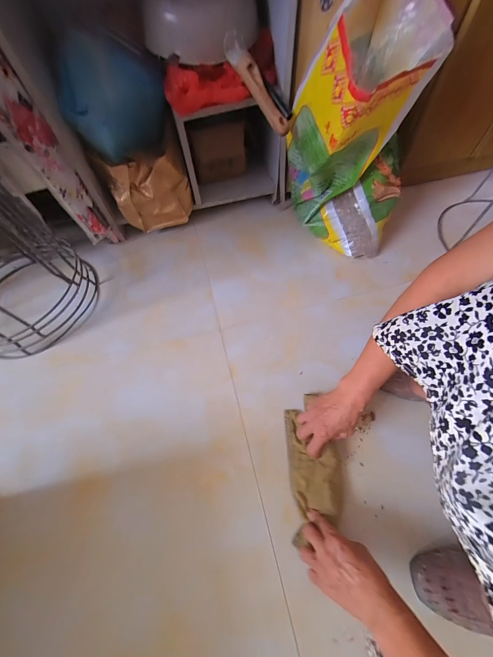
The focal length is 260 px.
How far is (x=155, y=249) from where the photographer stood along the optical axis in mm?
768

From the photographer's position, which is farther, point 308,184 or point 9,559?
point 308,184

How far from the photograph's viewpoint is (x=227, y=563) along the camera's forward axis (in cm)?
44.1

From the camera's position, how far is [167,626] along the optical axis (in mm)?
419

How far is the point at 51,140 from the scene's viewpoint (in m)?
0.56

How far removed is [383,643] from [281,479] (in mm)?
224

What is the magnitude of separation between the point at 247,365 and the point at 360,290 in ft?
1.19

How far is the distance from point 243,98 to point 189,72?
12.0 cm

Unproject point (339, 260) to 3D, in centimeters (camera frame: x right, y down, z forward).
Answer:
(26.0, -19.0, 72.0)

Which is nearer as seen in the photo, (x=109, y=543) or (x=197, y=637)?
(x=197, y=637)

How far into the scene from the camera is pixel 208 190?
2.742 ft

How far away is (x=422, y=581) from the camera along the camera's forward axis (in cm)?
38.4

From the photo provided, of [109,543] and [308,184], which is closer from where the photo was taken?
[109,543]

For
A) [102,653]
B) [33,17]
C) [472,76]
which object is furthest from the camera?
[472,76]

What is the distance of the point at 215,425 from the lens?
0.55 meters

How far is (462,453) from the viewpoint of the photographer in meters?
0.20

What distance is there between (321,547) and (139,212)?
33.72 inches

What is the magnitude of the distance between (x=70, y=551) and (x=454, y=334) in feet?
2.26

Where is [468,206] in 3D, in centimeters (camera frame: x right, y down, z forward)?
(64.1, -35.2, 74.0)

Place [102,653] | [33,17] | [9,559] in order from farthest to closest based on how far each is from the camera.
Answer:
[33,17], [9,559], [102,653]

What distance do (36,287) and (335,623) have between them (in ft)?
3.35

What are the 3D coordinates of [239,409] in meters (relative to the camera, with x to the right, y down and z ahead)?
(-0.016, 0.175, 0.557)

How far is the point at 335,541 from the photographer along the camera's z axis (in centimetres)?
36.6
